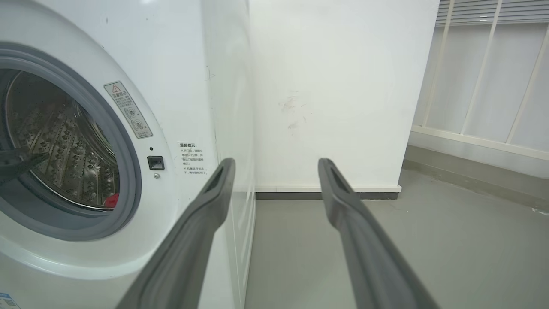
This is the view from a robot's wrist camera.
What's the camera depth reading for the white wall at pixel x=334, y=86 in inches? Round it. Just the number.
34
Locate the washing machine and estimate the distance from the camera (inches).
x=171, y=107, 11 inches
